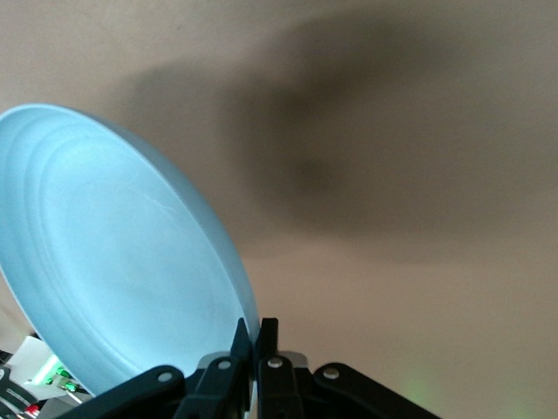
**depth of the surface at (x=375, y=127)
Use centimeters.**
Maybe 23.7 cm.

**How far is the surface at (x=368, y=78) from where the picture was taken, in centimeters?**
I'd say 21.9 cm.

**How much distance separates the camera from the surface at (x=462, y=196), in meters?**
Estimated at 0.244 m.

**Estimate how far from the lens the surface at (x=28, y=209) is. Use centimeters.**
Its depth is about 19.5 cm.

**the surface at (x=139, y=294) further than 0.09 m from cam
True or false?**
true

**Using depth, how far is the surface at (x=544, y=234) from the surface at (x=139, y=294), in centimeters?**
The distance is about 27.9 cm.

